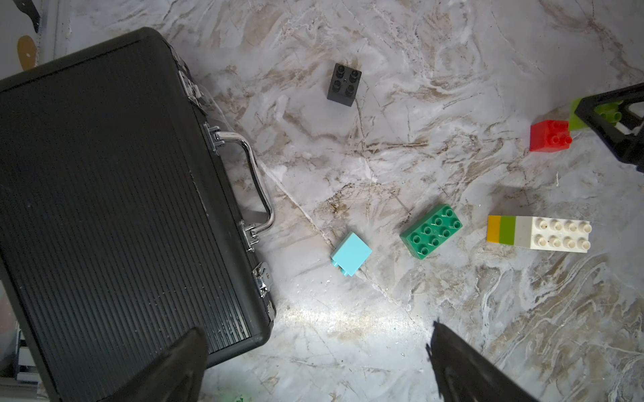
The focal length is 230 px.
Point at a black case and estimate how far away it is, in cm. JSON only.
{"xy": [130, 263], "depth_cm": 20.5}
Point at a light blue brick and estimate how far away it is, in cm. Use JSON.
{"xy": [350, 256], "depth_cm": 26.5}
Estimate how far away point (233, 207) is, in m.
0.238
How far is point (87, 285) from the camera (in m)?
0.202
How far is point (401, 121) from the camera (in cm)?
28.3
